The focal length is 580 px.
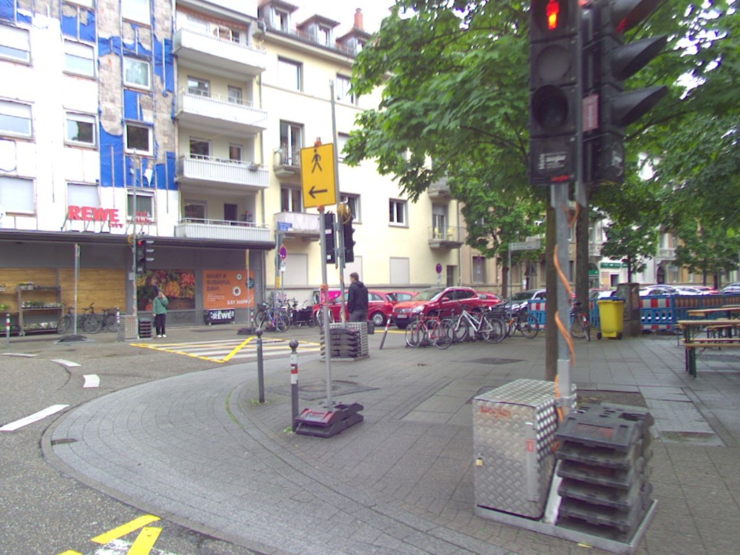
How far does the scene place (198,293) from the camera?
997 inches

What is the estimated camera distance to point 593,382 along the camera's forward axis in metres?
8.63

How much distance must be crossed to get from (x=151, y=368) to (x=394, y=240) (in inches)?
949

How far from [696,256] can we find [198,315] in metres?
51.7

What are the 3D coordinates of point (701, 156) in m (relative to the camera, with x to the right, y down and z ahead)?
(9.97, -3.56, 18.63)

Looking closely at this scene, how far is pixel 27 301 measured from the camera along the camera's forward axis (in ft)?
66.8

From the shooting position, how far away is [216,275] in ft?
85.3

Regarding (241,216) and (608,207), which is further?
(241,216)

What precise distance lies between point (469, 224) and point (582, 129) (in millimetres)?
30089

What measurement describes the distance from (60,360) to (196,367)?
3791 mm

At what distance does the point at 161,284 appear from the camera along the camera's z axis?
2410 centimetres

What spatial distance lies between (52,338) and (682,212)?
1394 inches

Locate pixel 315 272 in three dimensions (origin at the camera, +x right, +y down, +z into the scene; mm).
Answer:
(-2906, -255, 30335)

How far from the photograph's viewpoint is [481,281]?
135 ft

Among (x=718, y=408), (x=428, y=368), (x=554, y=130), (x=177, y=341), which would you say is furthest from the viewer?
(x=177, y=341)

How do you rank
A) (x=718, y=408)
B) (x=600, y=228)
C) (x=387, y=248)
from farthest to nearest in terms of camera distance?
(x=600, y=228) > (x=387, y=248) > (x=718, y=408)

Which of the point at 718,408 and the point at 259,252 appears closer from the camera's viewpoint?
the point at 718,408

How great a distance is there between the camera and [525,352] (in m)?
13.4

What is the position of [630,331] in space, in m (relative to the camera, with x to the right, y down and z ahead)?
(6.98, 1.42, 16.28)

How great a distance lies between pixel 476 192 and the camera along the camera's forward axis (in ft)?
51.2

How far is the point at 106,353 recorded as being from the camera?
592 inches

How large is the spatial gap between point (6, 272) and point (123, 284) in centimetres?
439

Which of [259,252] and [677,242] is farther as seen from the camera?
[677,242]
